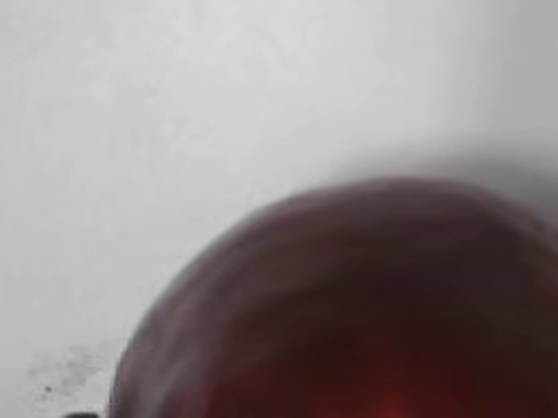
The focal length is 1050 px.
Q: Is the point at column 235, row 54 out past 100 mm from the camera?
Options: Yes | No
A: Yes
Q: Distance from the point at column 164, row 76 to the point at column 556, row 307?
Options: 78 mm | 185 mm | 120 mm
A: 78 mm
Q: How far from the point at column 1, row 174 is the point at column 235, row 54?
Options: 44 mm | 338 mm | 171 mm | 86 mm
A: 44 mm
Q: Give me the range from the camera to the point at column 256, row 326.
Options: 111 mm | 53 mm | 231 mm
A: 111 mm
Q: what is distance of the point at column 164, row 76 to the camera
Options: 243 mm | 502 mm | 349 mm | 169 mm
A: 169 mm
